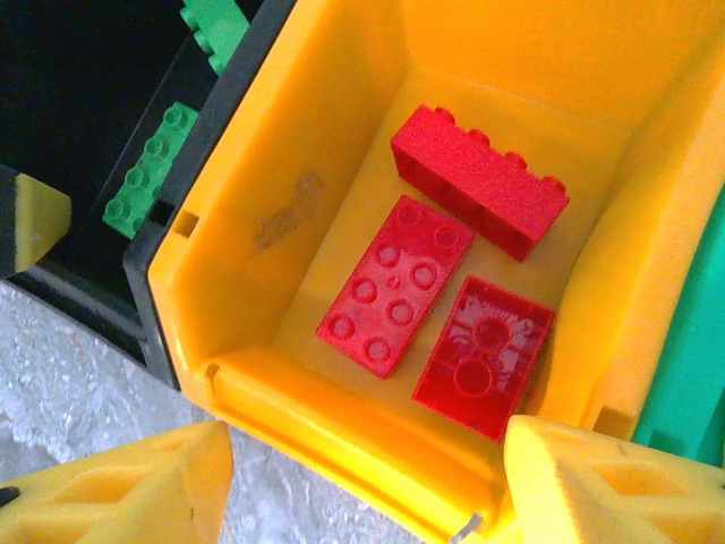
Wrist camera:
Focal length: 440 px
Input: Image question: is the red studded plastic brick located at (381,306) up or down from the yellow open-topped plastic bin located at (605,91)?
Output: down
Input: Does a move to the right take the gripper toward the yellow open-topped plastic bin located at (605,91)? Yes or no?
Output: yes
Input: With the red studded plastic brick located at (381,306) as the goal, is the required motion of the yellow open-topped plastic bin located at (605,91) to the left or to the right in the image?
Output: left
